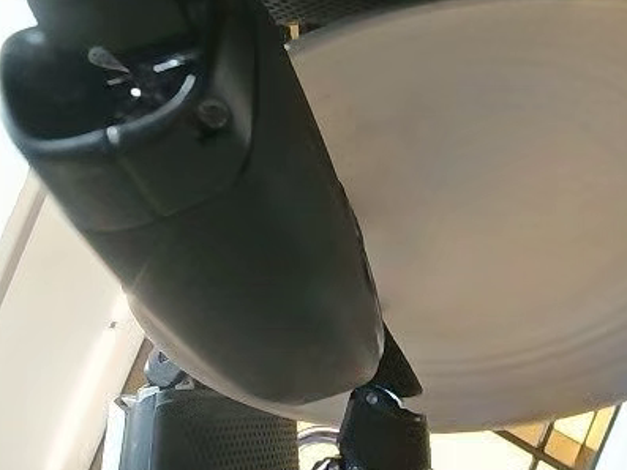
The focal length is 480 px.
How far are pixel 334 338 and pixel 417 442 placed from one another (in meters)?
0.063

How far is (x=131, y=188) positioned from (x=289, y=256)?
22 mm

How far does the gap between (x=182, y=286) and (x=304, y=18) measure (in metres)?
0.047

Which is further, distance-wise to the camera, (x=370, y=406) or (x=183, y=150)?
(x=370, y=406)

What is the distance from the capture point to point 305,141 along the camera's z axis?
62 millimetres

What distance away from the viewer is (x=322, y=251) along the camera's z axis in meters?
0.069

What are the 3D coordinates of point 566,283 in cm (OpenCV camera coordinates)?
(9.1, 1.7, 16.6)

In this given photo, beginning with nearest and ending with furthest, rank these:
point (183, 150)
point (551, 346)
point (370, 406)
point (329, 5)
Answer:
point (183, 150) < point (329, 5) < point (370, 406) < point (551, 346)

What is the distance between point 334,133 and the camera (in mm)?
99

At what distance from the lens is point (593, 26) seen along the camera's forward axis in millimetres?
72

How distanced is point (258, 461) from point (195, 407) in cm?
3.2

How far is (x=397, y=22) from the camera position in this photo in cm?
7.4

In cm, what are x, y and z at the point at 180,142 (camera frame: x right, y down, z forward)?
(-1.4, -1.0, 5.1)

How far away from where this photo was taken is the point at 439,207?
5.19 inches

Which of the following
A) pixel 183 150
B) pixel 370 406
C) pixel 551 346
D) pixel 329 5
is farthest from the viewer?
pixel 551 346

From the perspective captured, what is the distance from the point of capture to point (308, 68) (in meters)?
0.082

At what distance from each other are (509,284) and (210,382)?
11.0 centimetres

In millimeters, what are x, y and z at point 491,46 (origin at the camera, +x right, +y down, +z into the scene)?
(31, -33, 79)

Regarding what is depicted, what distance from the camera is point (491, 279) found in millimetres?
165

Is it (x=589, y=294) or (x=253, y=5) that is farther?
(x=589, y=294)

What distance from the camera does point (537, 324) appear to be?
0.180 meters

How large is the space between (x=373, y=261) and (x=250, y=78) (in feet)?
0.352

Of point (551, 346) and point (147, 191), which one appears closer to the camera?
point (147, 191)
